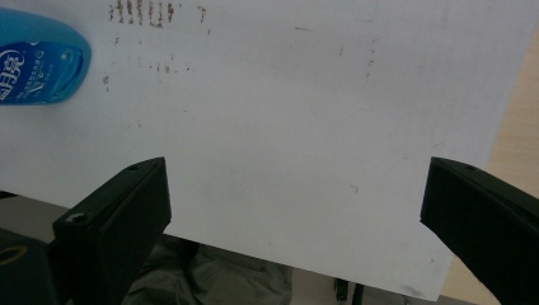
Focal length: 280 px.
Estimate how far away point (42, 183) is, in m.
0.34
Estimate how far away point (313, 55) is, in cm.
25.0
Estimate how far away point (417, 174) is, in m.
0.25
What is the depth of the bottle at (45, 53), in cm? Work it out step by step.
True span ≈ 8.0 cm
Edge pixels: (45, 17), (45, 103)
Span in the image = 103 − 17 = 86 px
Depth = focal length × true span / span in the image = 280 × 8.0 / 86 = 26.0 cm
